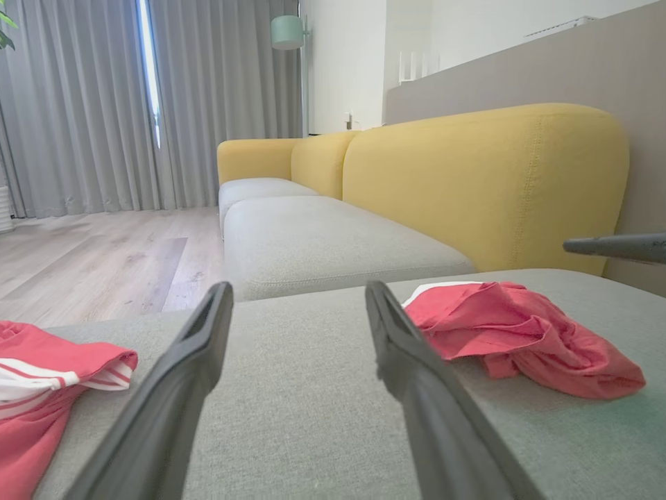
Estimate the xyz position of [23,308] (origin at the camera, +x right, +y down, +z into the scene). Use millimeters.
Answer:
(-1264, 238, 1226)

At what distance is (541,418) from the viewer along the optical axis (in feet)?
0.897

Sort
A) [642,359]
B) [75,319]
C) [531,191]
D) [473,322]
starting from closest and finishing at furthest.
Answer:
1. [473,322]
2. [642,359]
3. [531,191]
4. [75,319]

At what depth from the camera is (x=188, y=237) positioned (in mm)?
2329

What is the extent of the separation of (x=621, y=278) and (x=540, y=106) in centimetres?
45.9

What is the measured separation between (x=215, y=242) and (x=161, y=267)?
1.718ft

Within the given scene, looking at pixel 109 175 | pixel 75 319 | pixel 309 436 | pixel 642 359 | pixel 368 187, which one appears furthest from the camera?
pixel 109 175

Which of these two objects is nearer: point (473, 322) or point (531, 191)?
point (473, 322)

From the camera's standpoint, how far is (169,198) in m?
3.473

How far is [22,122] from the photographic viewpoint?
9.400 feet

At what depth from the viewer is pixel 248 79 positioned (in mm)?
3454

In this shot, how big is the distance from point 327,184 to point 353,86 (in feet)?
2.754

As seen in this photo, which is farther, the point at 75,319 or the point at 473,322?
the point at 75,319

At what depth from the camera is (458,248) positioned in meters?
0.932

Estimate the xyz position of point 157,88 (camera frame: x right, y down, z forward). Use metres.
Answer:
(-1.722, -1.592, 3.199)

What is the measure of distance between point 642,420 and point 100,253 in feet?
7.768

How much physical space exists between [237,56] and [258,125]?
67.6cm

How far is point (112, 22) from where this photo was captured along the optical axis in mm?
2942

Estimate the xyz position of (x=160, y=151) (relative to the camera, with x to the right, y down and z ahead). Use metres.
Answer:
(-1.763, -1.018, 3.336)

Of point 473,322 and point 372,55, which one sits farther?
point 372,55

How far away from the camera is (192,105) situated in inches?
131.51

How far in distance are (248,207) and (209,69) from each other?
8.733 feet

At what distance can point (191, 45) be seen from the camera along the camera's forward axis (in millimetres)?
3205
